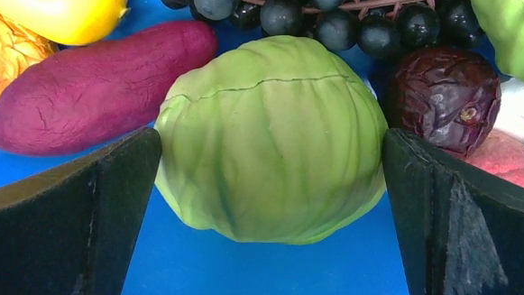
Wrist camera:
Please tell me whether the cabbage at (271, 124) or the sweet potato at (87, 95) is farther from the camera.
My answer is the sweet potato.
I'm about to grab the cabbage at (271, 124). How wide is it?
Just about 8.0 centimeters.
